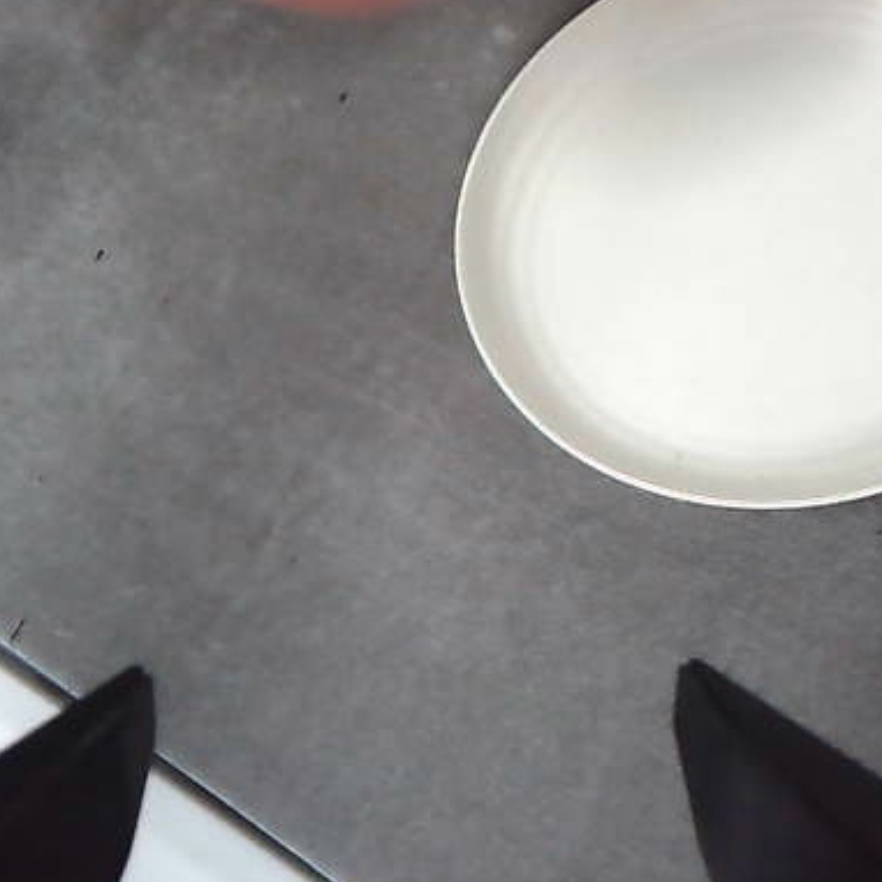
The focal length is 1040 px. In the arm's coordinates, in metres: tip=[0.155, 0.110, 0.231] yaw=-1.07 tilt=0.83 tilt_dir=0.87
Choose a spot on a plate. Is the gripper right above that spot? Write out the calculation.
Plate: pixel (797, 209)
Spot straight below the gripper: (674, 806)
Offset right in the image ≈ 0.057 m
Offset up in the image ≈ 0.190 m
Image right, in the arm's axes = (cos(yaw), sin(yaw)) = (cos(-1.07), sin(-1.07)) = (0.480, -0.877)
Image up, in the arm's axes = (-sin(yaw), cos(yaw)) = (0.877, 0.480)
Move = offset right × image right + offset up × image up = 0.057 × (0.480, -0.877) + 0.190 × (0.877, 0.480) = (0.194, 0.041) m
New position = tip + move = (0.155, 0.110) + (0.194, 0.041) = (0.349, 0.151) m
Distance to move = √(0.194² + 0.041²) = 0.198 m
Lined up (within 0.02 m)? 0.198 ≥ 0.02, so no
